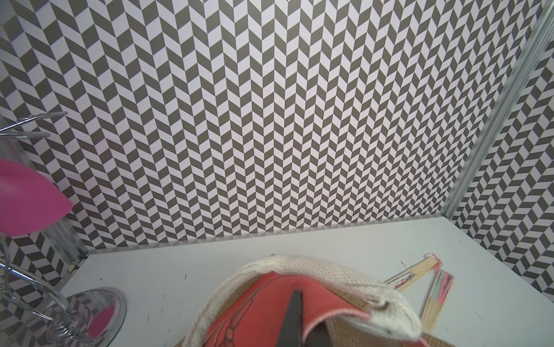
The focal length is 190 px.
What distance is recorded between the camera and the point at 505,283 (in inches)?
20.09

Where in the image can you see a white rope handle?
(299, 264)

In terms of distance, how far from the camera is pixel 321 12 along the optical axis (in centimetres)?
37.6

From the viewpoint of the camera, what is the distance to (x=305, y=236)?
59.4 cm

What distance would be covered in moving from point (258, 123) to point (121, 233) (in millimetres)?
448

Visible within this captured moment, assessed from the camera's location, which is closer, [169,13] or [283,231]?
[169,13]

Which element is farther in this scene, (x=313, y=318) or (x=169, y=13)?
(x=169, y=13)

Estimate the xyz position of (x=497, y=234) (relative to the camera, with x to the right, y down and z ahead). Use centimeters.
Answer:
(66.7, 14.6, 62.4)

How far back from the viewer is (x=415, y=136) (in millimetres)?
562

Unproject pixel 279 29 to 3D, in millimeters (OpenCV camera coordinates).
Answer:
(-25, -283, 373)

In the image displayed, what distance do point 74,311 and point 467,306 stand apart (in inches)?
32.83

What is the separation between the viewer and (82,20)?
0.31 m

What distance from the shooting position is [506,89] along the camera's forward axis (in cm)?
55.3

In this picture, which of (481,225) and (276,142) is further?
(481,225)

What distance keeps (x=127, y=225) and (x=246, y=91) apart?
0.44 meters

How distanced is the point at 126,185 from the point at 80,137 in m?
0.12

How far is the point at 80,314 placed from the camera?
1.197 feet

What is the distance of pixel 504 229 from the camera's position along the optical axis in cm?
60.7
